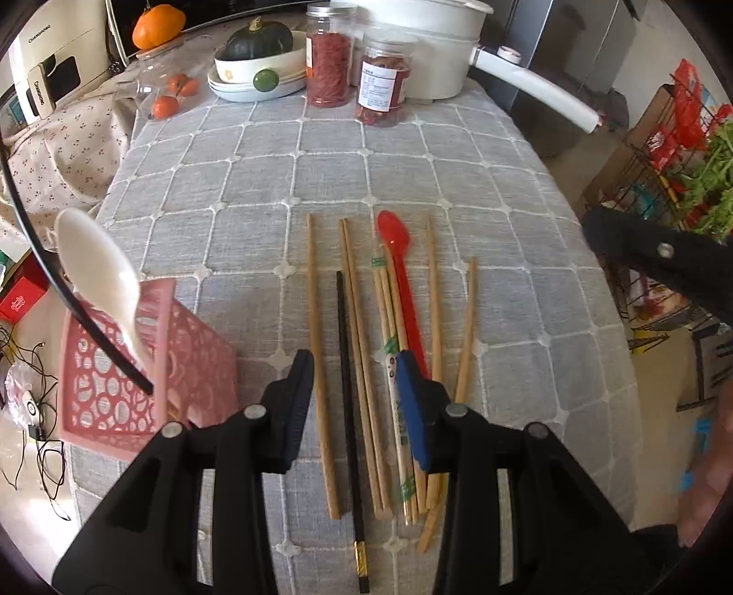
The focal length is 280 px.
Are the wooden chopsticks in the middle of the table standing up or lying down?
Lying down
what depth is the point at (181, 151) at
About 27.0cm
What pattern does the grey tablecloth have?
It has a grid of pale lines forming squares.
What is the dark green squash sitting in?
It is sitting in a white bowl.
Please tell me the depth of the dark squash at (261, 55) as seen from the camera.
About 26.3cm
